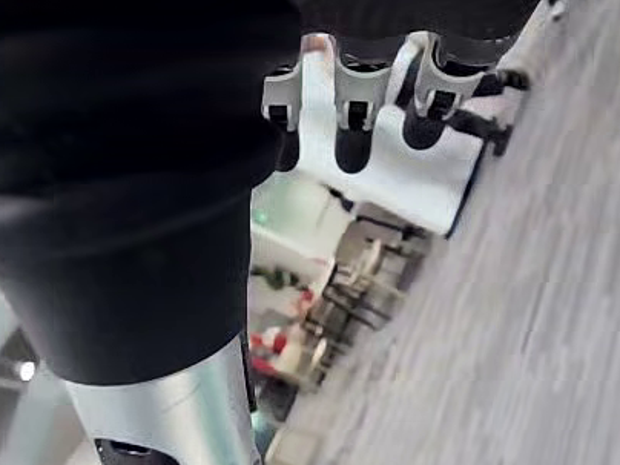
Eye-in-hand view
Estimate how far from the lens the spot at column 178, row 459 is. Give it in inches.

About 2.8 in

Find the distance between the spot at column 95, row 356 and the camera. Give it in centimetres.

About 6.0 cm

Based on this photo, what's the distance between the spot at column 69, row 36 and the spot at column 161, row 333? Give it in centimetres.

About 3.6 cm

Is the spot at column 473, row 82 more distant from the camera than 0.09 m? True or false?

True

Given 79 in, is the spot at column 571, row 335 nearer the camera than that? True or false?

True

